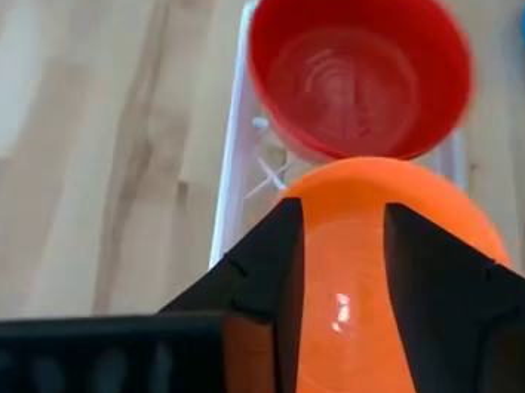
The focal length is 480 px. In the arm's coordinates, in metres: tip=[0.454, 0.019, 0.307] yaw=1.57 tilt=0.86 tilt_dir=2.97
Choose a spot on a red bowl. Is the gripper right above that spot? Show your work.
Red bowl: at (356, 60)
Where the gripper would land: (250, 343)
Gap right in the picture ≈ 0.044 m
Gap up in the picture ≈ 0.147 m
Picture right, in the arm's axes = (cos(yaw), sin(yaw)) = (cos(1.57), sin(1.57)) = (0.001, 1.000)
Picture up, in the arm's axes = (-sin(yaw), cos(yaw)) = (-1.000, 0.001)
Move = gap right × picture right + gap up × picture up = 0.044 × (0.001, 1.000) + 0.147 × (-1.000, 0.001) = (-0.147, 0.044) m
Target = tip + move = (0.454, 0.019) + (-0.147, 0.044) = (0.307, 0.063) m
Distance to move = √((-0.147)² + 0.044²) = 0.153 m
Lined up (within 0.02 m)? 0.153 ≥ 0.02, so no
